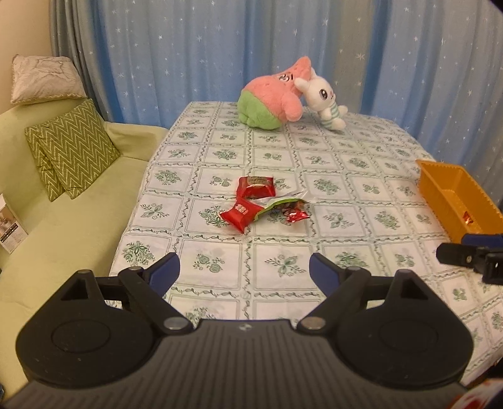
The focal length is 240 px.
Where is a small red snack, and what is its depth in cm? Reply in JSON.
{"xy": [250, 186], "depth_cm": 38.6}
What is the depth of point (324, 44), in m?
0.725
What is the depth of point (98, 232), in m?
0.744
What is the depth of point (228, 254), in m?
0.314
